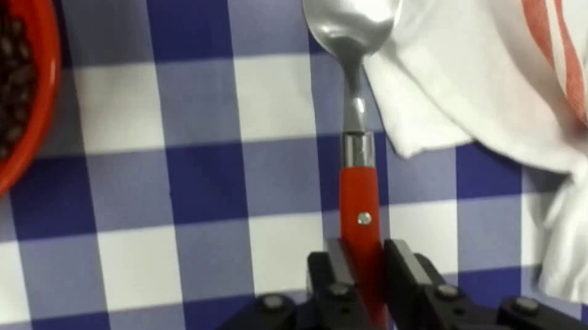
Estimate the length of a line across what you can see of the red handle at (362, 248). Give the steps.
Real span ≈ 1.2 cm
Opposite edges: (347, 250), (381, 247)
Span in pixels = sqrt((381 - 347)^2 + (250 - 247)^2) = 34 px
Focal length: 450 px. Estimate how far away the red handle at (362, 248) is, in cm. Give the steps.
Distance from the camera = focal length * real span / span in pixels = 450 * 1.2 / 34 = 15.9 cm
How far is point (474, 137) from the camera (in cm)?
24.9
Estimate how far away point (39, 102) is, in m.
0.179
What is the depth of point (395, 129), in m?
0.244
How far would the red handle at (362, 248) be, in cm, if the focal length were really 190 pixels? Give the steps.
Distance from the camera = focal length * real span / span in pixels = 190 * 1.2 / 34 = 6.7 cm
